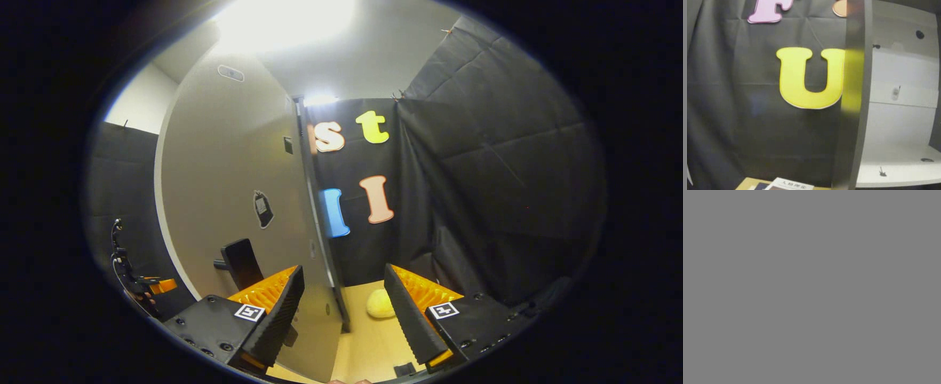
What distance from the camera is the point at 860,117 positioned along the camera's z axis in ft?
1.062

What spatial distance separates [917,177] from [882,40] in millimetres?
538

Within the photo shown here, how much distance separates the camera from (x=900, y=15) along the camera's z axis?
2.032 feet

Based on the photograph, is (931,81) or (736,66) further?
(736,66)

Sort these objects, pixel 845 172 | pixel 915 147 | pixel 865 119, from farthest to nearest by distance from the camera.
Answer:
1. pixel 915 147
2. pixel 845 172
3. pixel 865 119

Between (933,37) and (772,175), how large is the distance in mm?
1053

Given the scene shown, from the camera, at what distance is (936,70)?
611 millimetres

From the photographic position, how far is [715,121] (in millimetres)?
801

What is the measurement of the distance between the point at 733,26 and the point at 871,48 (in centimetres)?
81.1

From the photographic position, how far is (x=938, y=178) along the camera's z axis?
13.28 inches

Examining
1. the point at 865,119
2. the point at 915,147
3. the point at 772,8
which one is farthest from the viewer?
the point at 772,8

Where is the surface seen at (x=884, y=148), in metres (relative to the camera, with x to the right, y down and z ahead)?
(0.247, 0.203, 0.571)

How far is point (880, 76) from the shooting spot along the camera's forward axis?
0.626 m

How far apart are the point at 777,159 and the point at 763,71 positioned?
48.8 cm

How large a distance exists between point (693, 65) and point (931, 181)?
112.8 centimetres

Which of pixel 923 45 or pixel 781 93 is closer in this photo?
pixel 923 45

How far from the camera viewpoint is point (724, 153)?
81.1cm

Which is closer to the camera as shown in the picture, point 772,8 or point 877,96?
point 877,96

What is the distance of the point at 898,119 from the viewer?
62.2 cm

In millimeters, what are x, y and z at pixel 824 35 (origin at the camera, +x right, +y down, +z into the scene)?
(52, -344, 877)

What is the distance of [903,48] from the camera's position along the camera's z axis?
0.623m

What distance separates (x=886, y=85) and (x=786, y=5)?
0.704 metres

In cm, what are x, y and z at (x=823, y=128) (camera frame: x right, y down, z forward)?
(4.2, 17.3, 82.1)
